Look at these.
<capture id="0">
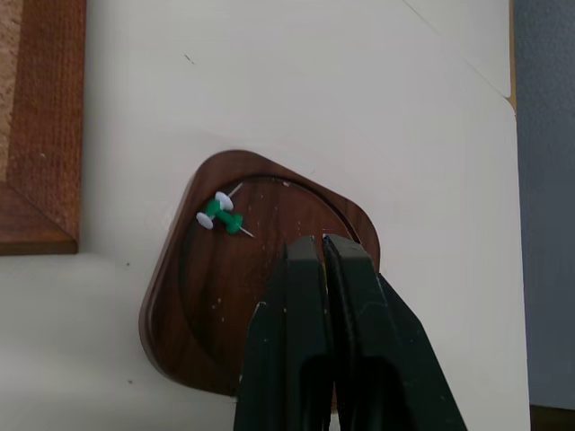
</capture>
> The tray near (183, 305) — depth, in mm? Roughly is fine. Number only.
117
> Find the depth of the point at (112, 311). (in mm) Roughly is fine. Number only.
111
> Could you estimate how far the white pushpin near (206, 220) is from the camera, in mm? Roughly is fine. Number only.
128
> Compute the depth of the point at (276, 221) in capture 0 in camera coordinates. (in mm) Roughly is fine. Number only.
149
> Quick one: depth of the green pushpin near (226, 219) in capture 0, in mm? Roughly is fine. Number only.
133
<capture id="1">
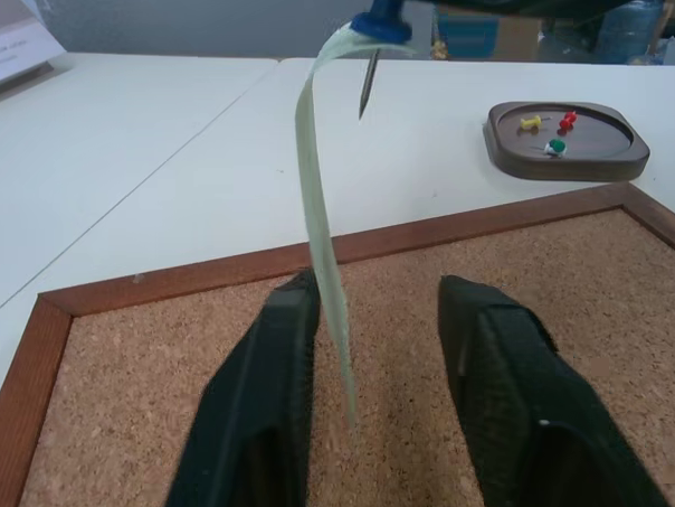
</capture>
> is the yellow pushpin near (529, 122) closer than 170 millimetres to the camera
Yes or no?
No.
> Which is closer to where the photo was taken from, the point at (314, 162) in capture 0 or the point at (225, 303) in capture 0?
point at (225, 303) in capture 0
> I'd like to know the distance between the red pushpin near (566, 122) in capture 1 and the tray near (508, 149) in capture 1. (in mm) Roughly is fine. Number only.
57
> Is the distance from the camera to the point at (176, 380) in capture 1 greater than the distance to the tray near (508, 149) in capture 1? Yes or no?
No.
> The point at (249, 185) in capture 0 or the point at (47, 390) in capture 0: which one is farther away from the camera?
point at (249, 185) in capture 0
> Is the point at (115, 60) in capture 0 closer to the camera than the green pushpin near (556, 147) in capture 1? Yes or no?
Yes.
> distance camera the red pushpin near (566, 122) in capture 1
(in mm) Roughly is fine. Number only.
292
